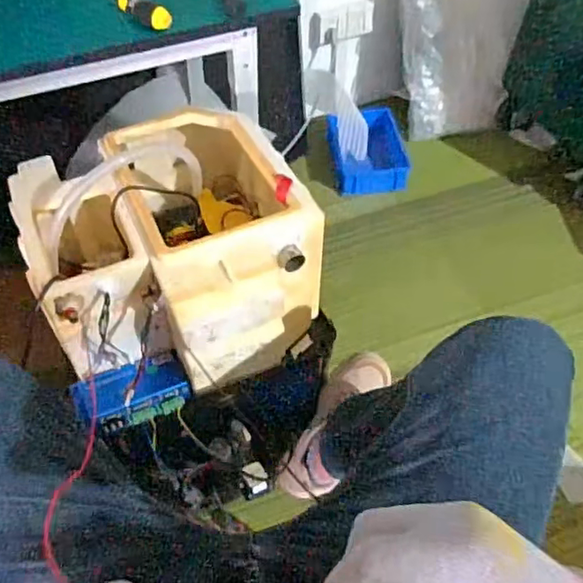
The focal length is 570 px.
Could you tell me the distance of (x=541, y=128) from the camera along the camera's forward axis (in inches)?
65.64

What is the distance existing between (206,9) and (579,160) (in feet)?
3.533

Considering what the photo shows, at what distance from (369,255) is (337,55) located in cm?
73.3

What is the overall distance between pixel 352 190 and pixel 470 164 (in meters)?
0.347

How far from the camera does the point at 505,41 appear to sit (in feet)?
5.697

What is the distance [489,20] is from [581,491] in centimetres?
127.6

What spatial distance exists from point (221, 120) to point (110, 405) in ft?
1.525

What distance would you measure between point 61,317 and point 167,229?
274mm

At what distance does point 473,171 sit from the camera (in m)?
1.661

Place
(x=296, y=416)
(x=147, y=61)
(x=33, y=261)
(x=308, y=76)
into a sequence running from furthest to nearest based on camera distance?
1. (x=308, y=76)
2. (x=296, y=416)
3. (x=147, y=61)
4. (x=33, y=261)

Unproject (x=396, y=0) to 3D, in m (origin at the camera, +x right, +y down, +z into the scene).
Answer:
(0.274, -0.795, 1.667)

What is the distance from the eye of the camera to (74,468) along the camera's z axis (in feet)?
2.263

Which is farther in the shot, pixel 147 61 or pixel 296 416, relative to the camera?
pixel 296 416

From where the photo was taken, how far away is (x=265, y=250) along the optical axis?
0.731 m

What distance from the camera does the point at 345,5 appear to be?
66.01 inches

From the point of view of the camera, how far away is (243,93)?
940 millimetres

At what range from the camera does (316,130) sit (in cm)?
174.6

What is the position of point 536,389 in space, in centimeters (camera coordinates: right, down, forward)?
(23.3, 9.9, 56.7)

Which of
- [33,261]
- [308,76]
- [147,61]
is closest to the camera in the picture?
[33,261]

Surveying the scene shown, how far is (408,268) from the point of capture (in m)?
1.341

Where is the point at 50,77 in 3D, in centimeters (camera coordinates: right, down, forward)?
(-34.0, -29.3, 78.0)

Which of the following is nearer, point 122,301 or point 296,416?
point 122,301

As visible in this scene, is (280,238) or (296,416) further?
(296,416)
